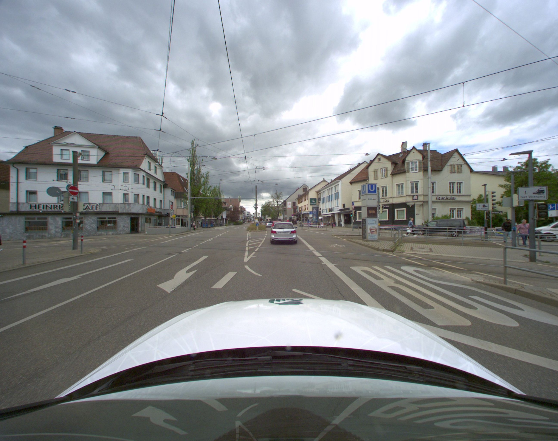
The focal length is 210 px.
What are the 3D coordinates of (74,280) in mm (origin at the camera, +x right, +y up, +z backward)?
(-5898, -1718, -5918)

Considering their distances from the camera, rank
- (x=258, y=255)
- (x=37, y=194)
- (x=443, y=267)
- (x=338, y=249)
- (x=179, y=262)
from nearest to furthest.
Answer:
(x=443, y=267), (x=179, y=262), (x=258, y=255), (x=338, y=249), (x=37, y=194)

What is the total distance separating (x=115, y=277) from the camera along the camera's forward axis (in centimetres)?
611

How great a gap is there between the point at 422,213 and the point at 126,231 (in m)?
42.9

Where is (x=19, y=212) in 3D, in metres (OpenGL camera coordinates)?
(-34.29, 0.88, -27.12)

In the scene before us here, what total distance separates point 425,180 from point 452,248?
23998mm

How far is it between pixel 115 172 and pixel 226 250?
28.7 metres

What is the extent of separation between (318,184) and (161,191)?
134 ft

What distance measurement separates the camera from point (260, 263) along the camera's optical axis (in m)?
7.84

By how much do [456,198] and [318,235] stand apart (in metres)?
25.1

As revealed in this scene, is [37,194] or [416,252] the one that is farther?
[37,194]

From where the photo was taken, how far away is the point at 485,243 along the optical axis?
13.7 meters

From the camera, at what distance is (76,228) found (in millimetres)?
28453

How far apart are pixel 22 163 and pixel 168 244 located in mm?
28720

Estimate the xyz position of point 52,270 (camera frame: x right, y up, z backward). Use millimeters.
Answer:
(-8278, -1813, -7491)

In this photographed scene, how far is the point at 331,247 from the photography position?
39.6ft

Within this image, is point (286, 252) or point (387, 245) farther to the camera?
point (387, 245)

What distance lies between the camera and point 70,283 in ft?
18.7

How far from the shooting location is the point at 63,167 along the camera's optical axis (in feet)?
91.9

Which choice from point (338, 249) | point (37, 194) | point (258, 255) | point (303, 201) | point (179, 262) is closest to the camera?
point (179, 262)

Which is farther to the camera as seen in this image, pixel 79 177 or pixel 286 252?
pixel 79 177

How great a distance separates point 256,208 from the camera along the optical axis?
37914 millimetres

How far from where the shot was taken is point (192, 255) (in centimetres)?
987
